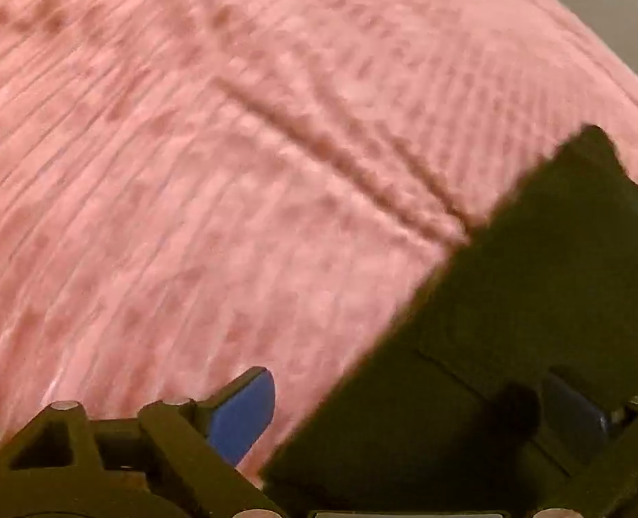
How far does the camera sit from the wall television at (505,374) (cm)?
can't see any wall television

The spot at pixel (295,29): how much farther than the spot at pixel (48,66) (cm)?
7.3

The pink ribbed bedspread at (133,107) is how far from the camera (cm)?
21.7

